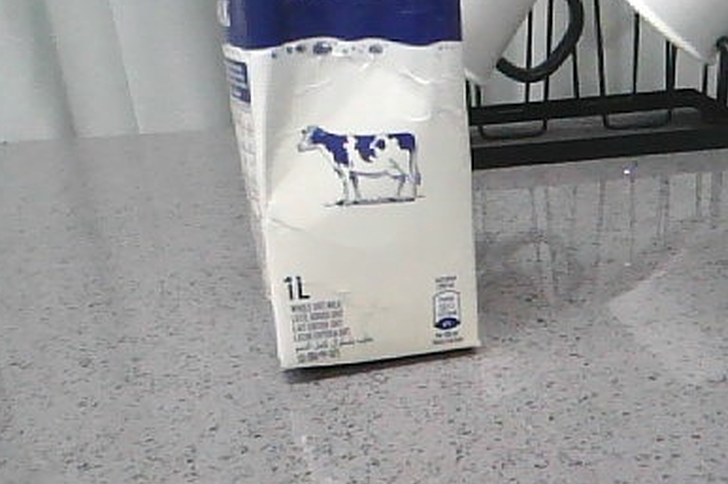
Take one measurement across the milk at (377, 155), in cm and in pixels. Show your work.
Physical span ≈ 7.5 cm
Edges: (242, 165), (468, 150)
Apparent span = √((468 - 242)² + (165 - 150)²) = 226 px
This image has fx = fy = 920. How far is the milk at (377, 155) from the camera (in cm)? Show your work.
Depth = focal length · physical span / apparent span = 920 · 7.5 / 226 = 30.5 cm
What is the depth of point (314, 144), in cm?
29.9
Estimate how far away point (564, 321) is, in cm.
36.9
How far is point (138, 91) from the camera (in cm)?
74.3
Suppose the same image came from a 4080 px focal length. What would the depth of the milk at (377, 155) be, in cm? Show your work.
Depth = focal length · physical span / apparent span = 4080 · 7.5 / 226 = 135.4 cm
